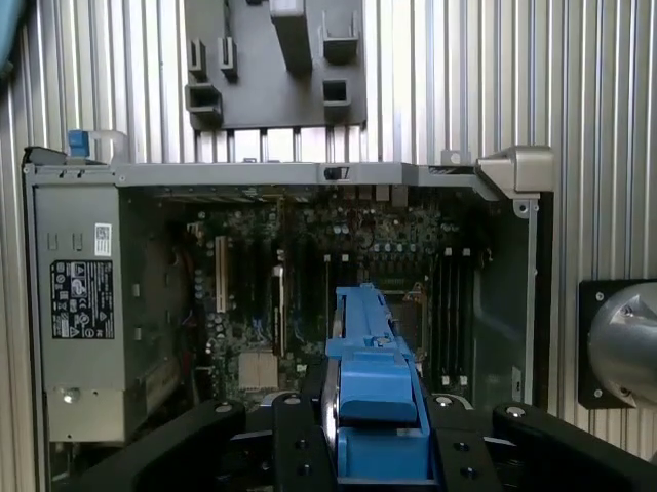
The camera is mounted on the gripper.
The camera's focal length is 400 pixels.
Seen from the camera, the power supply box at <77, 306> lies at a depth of 31.9 centimeters.
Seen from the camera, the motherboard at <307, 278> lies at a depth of 46.2 centimeters.
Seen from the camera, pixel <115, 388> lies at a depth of 32.5 centimeters.
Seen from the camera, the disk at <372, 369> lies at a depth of 10.5 centimeters.
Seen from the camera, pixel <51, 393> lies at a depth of 32.4 centimeters.
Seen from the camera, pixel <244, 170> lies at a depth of 30.8 centimeters.
